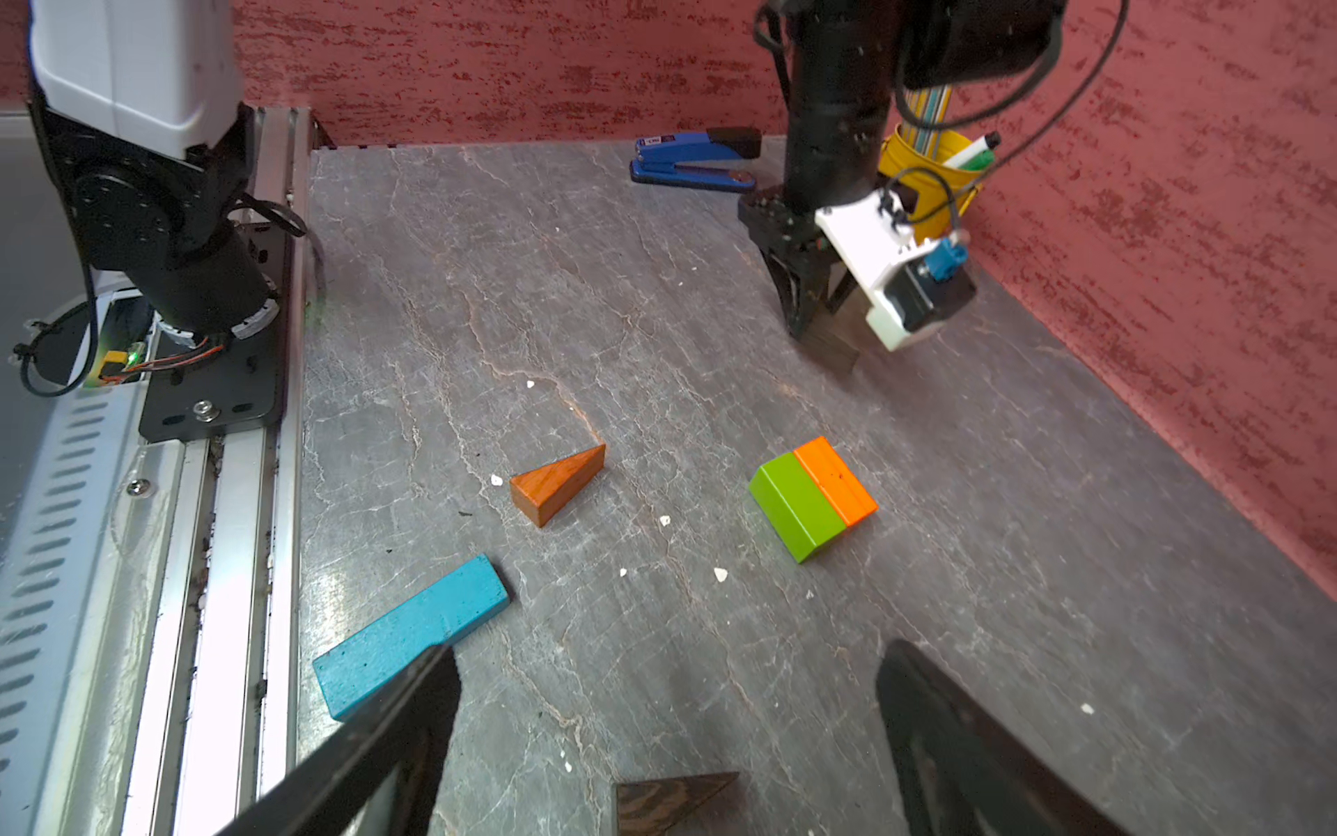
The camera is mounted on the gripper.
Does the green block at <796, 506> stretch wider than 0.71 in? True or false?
true

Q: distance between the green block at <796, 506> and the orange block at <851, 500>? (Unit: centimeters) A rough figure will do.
about 4 cm

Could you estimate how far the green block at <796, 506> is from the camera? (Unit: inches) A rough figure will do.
about 12 in

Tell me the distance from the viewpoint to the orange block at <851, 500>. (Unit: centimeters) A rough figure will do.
about 32 cm

